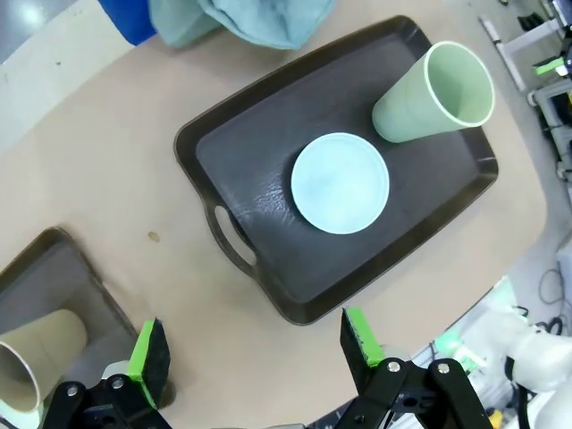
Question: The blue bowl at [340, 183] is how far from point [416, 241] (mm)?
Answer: 142 mm

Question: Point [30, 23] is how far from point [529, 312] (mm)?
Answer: 3292 mm

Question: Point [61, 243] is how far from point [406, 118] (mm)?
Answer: 457 mm

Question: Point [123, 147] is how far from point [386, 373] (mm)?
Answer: 399 mm

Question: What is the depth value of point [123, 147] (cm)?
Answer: 38.0 cm

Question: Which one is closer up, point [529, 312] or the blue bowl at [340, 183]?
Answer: the blue bowl at [340, 183]

